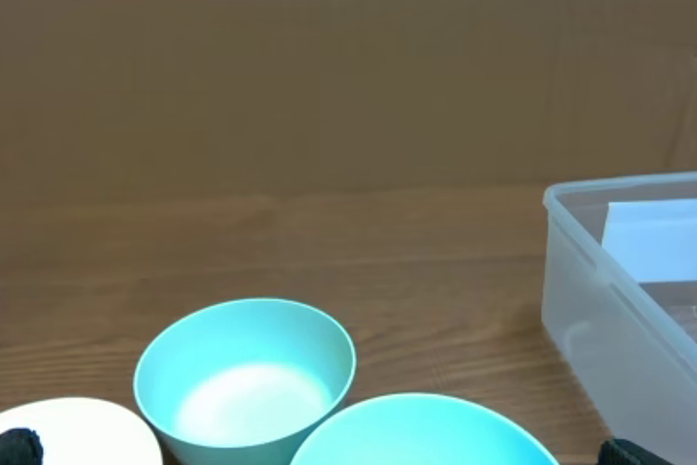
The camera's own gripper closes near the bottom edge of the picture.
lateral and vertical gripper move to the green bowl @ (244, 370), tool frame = 49 mm left / 150 mm down
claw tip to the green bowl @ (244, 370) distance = 272 mm
